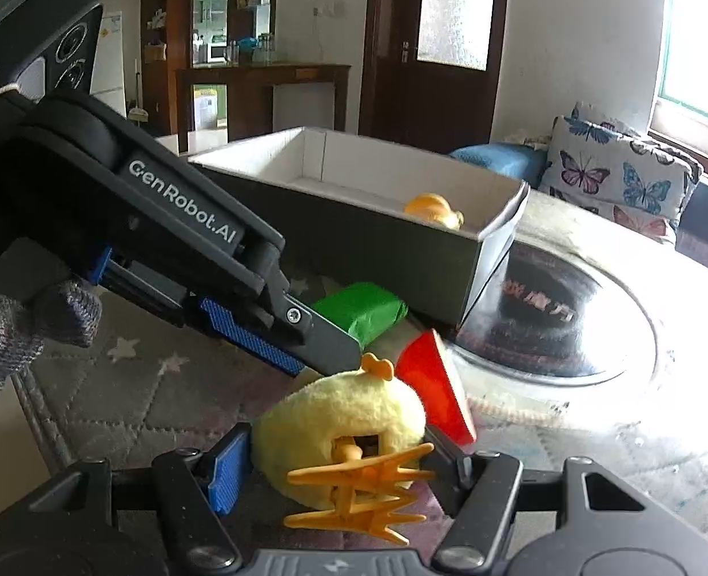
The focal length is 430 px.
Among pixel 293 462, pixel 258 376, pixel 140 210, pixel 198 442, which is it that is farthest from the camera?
pixel 258 376

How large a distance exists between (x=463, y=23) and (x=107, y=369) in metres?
2.712

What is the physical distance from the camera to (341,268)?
329 millimetres

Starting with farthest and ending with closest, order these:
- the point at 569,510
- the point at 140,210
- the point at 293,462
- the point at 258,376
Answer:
1. the point at 258,376
2. the point at 293,462
3. the point at 140,210
4. the point at 569,510

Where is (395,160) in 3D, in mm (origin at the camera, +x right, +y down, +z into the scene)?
(47, -144, 466)

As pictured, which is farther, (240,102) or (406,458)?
(240,102)

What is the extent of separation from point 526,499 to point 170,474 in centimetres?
7.9

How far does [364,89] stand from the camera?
2.446 meters

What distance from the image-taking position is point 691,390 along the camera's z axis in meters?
0.253

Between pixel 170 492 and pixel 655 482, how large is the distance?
0.823ft

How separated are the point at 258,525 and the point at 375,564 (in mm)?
131

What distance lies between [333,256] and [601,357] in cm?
22.4

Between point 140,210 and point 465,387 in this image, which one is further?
point 465,387

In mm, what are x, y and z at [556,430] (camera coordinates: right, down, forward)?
(120, 80, 219)

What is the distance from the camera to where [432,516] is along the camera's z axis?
16.1 cm

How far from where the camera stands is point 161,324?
273 mm

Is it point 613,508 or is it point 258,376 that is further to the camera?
point 258,376

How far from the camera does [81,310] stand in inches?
4.65

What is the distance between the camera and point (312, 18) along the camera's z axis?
242.7 cm

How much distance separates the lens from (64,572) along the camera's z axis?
0.131ft

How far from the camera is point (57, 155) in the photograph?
0.082 metres

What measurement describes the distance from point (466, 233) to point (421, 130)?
8.013ft

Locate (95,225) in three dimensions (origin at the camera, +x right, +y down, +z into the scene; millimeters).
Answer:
(-75, -20, 108)
